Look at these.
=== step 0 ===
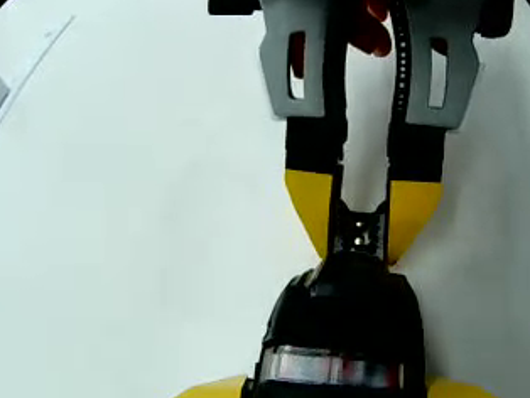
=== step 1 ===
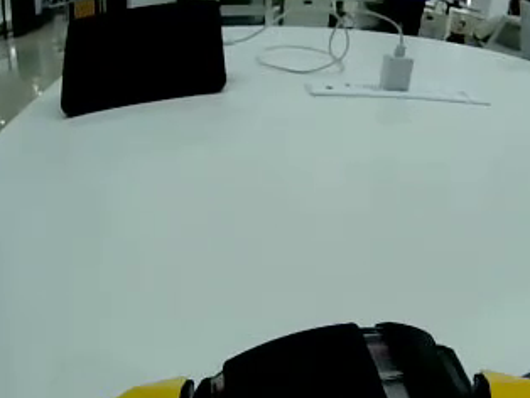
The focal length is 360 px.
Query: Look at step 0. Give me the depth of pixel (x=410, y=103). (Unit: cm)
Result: Around 12.2 centimeters.
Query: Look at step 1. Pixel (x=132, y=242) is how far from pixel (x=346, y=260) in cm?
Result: Somewhere around 14.1 centimeters.
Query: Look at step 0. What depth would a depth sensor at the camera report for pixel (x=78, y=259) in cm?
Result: That's 21.8 centimeters.
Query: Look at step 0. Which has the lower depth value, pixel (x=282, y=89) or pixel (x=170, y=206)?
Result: Pixel (x=282, y=89) is nearer.
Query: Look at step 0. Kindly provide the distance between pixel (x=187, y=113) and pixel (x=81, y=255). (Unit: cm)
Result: Roughly 12.3 centimeters.
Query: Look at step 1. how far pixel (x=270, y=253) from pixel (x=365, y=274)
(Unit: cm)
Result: 5.9 centimeters or so.
